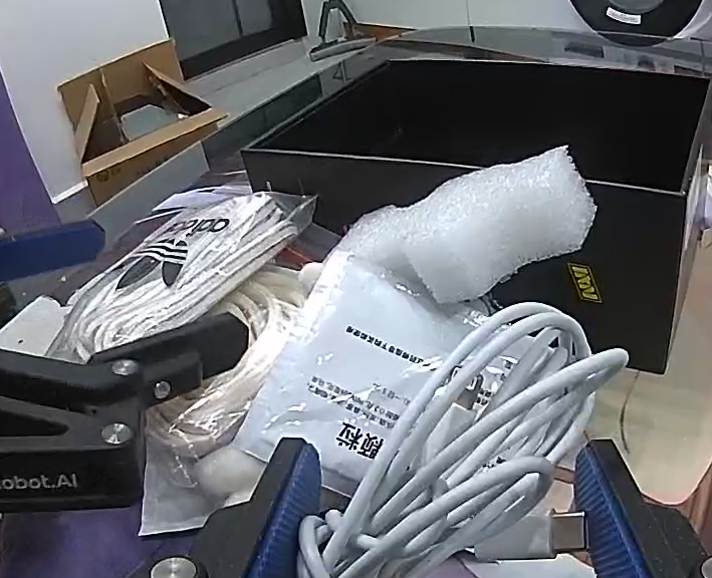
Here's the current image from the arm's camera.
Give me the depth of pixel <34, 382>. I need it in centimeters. approximately 14.2 cm
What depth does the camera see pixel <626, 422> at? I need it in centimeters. approximately 18.8 cm
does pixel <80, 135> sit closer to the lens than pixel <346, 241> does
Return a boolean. false
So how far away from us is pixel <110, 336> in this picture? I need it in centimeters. approximately 17.7 cm
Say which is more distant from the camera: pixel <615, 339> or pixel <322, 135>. pixel <322, 135>
